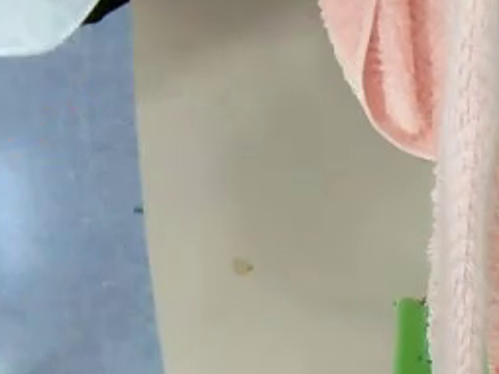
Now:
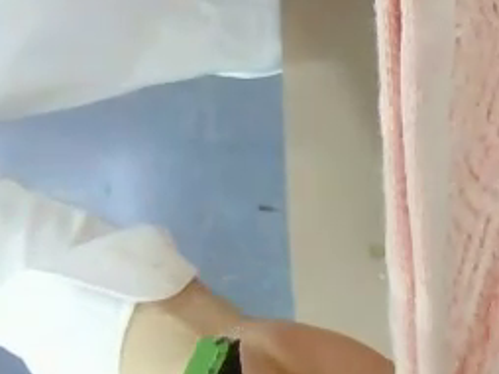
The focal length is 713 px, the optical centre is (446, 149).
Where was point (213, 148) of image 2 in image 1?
[87, 148]
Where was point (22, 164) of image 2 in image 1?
out of view
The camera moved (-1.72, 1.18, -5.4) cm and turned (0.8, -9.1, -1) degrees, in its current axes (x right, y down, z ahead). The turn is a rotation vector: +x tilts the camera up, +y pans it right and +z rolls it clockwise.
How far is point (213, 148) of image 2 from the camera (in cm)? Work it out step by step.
In image 1: (87, 148)
Lens distortion: too large to triangulate
Estimated depth ~ 184.1 cm
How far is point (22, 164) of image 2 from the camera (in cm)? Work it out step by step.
In image 1: out of view, so can't triangulate
Estimated depth ~ 221.1 cm
